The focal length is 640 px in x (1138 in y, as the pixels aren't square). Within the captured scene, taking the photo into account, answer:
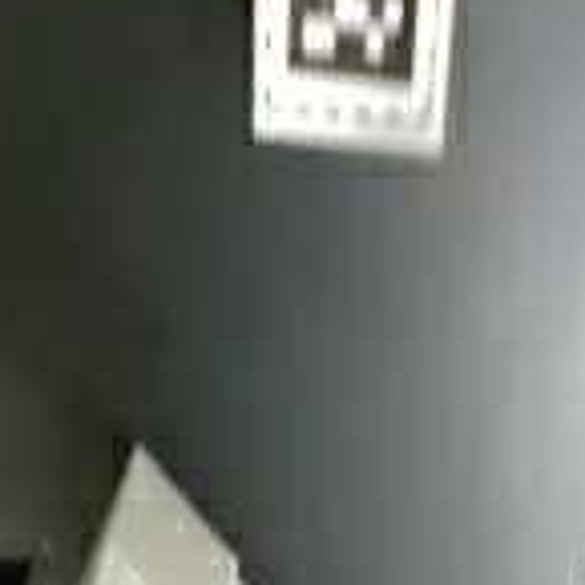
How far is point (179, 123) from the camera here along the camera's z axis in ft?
0.44

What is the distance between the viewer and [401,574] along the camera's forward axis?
0.16 meters

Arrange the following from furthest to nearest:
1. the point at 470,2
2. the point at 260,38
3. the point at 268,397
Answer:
the point at 268,397 > the point at 470,2 > the point at 260,38

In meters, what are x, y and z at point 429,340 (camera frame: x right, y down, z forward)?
(0.030, 0.006, 0.142)

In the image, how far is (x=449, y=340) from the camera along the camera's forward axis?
0.14 metres

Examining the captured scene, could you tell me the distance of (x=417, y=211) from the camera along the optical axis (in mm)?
135

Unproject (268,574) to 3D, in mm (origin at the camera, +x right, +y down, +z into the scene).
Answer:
(-6, 40, 160)

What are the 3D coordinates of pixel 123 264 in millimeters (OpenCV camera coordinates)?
(-38, -4, 143)

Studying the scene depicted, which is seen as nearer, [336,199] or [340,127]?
[340,127]

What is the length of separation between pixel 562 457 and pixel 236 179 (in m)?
0.08

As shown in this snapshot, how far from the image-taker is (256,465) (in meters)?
0.15

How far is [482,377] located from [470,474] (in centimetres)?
1.4

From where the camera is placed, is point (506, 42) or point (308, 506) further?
point (308, 506)

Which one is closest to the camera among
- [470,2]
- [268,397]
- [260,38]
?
[260,38]

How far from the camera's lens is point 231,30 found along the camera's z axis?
12.9cm

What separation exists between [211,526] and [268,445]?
20 millimetres

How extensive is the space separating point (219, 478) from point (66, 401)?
3.8cm

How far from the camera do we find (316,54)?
3.93 inches

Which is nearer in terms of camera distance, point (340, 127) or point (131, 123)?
point (340, 127)

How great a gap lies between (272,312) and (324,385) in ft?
0.05

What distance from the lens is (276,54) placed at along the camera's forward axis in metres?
0.10

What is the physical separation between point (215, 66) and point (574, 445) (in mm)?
92

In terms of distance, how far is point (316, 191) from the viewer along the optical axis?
136 millimetres
